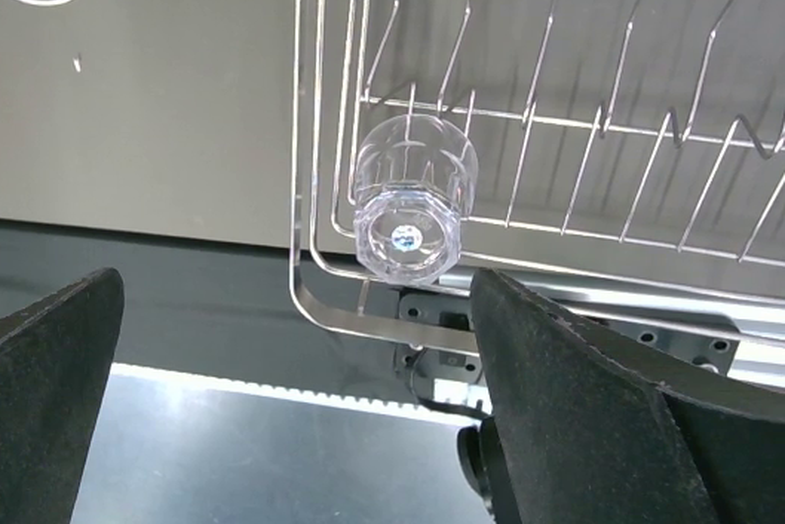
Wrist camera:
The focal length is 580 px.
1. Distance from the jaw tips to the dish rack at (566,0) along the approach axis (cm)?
18 centimetres
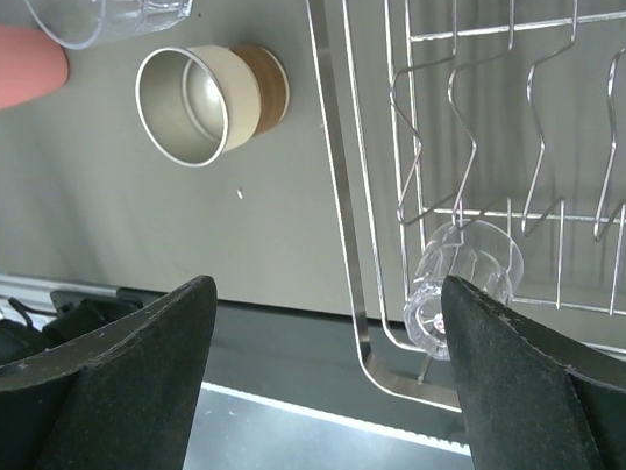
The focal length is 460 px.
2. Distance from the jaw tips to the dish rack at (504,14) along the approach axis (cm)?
18 centimetres
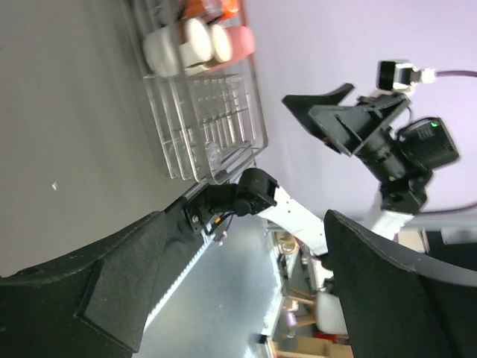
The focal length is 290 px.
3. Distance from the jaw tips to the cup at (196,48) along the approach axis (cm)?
35 centimetres
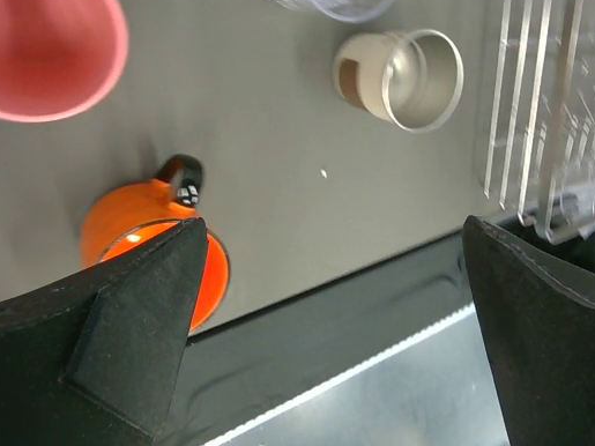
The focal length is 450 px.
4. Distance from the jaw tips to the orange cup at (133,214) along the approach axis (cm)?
8 centimetres
